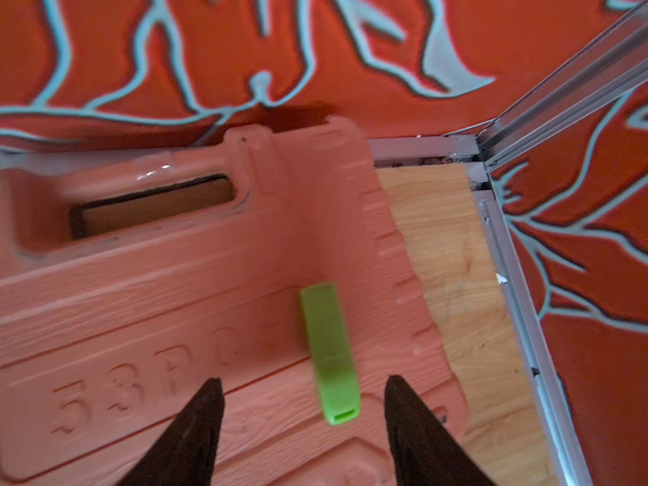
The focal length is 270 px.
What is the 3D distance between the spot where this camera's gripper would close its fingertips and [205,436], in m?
0.034

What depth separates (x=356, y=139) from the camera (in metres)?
0.172

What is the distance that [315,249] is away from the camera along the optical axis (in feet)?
0.487

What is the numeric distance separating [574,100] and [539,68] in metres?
0.038

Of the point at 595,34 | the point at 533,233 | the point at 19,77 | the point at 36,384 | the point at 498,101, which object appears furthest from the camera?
the point at 533,233

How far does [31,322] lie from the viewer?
10.8cm

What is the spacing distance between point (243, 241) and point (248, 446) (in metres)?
0.087

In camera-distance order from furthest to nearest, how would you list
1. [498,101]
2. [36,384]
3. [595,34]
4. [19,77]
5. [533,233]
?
[533,233] → [498,101] → [595,34] → [19,77] → [36,384]

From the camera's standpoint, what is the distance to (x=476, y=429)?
0.681 ft

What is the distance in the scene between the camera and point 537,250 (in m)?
0.289

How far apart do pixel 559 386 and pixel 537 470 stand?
0.080 metres

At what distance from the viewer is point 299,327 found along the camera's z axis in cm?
13.6

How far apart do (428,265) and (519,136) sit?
161mm

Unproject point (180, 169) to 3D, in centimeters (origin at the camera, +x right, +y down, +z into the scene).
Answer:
(-8.7, -4.2, 15.7)

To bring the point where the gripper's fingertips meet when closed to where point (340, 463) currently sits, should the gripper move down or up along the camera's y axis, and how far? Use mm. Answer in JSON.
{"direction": "down", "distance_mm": 45}

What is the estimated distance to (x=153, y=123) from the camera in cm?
19.0

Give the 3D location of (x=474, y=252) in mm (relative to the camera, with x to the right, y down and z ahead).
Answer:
(128, 7, 242)

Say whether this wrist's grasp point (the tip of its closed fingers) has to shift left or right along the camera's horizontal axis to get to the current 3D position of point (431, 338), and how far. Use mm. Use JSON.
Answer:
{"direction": "right", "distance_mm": 64}

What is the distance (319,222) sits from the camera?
0.153 m

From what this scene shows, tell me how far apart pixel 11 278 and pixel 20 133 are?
126 mm

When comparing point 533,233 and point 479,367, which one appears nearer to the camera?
point 479,367

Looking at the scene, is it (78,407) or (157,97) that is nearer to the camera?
(78,407)

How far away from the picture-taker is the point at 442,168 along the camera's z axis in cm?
25.5

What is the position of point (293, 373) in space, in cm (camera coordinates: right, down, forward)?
(-1.5, 5.8, 13.1)

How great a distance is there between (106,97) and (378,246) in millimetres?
190

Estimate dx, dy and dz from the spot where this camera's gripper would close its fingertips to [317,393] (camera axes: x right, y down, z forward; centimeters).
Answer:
(0.3, 1.8, 3.5)
